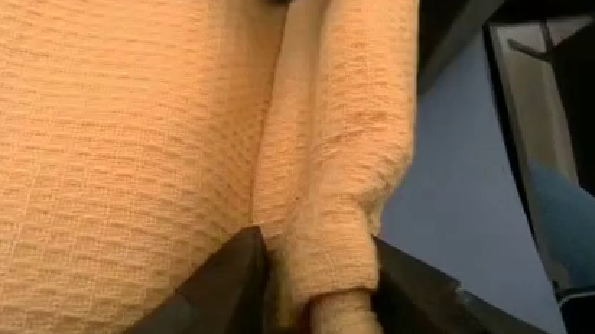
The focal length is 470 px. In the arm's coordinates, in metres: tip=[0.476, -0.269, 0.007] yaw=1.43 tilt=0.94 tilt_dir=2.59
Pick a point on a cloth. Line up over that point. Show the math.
Cloth: pixel (65, 107)
Where the gripper would land: (297, 256)
Gap right in the picture ≈ -0.055 m
Gap up in the picture ≈ 0.027 m
Picture right, in the arm's axes = (cos(yaw), sin(yaw)) = (cos(1.43), sin(1.43)) = (0.140, 0.990)
Picture up, in the arm's axes = (-sin(yaw), cos(yaw)) = (-0.990, 0.140)
Move = gap right × picture right + gap up × picture up = -0.055 × (0.140, 0.990) + 0.027 × (-0.990, 0.140) = (-0.034, -0.051) m
New position = tip + move = (0.476, -0.269) + (-0.034, -0.051) = (0.442, -0.320) m
Length of the move = √((-0.034)² + (-0.051)²) = 0.061 m
Lined up before moving (within 0.02 m)? 0.061 ≥ 0.02, so no
